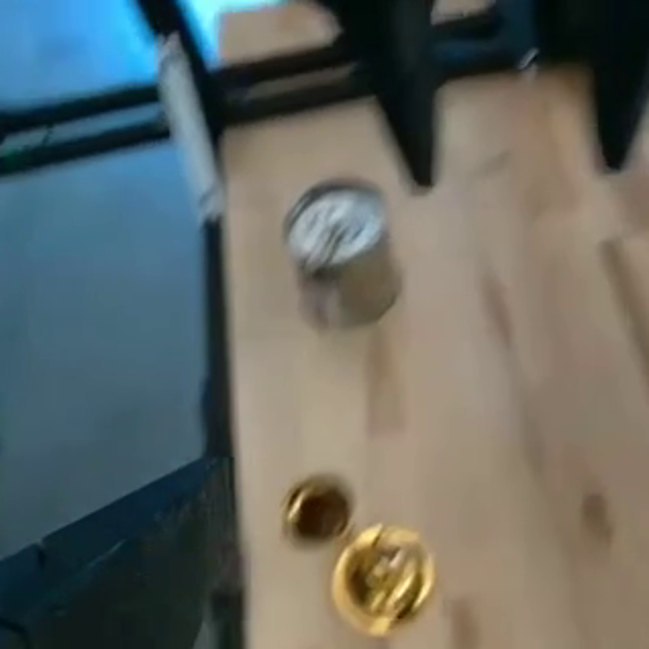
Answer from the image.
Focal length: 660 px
To fit around the squat silver cylinder, the fingers should spread 7cm.
